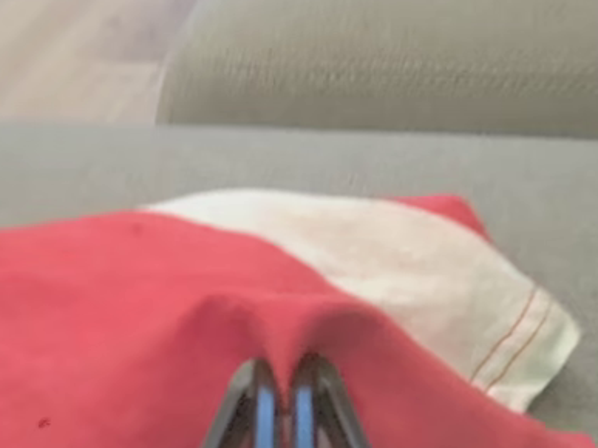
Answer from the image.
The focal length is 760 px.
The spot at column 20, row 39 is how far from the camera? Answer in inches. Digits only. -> 54.8
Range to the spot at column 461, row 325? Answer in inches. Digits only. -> 8.0
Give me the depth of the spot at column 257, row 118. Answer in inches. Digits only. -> 19.7
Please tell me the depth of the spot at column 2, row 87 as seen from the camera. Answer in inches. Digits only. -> 49.3
